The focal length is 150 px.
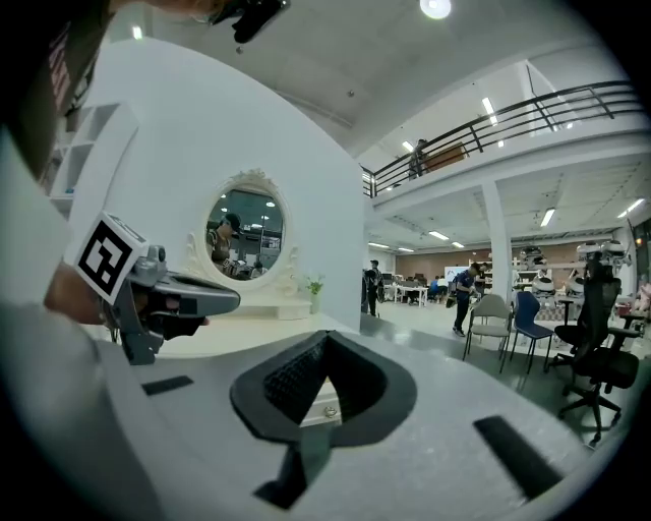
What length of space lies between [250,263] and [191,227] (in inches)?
15.07

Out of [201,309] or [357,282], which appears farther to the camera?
[357,282]

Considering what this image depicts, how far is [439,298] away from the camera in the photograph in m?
4.618

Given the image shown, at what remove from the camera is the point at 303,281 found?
3.087ft

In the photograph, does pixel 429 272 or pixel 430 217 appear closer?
pixel 430 217

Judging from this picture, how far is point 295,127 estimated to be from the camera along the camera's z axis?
100.1cm

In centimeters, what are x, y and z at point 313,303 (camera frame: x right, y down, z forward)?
(-8.7, 30.0, 92.6)

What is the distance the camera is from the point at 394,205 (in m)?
3.061

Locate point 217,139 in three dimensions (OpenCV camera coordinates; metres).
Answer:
(-0.687, -0.720, 0.690)

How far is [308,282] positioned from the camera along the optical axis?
908 mm

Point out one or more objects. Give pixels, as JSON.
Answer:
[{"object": "drawer knob", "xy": [328, 410]}]

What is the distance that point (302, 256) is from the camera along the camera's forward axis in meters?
0.966

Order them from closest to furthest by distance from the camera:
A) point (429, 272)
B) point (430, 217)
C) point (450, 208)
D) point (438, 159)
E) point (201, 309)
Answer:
point (201, 309), point (438, 159), point (450, 208), point (430, 217), point (429, 272)

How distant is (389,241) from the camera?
204.22 inches

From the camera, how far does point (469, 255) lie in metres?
3.975

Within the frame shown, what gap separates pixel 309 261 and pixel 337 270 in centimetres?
23.6

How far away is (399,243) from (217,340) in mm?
5587

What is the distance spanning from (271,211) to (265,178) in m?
0.204
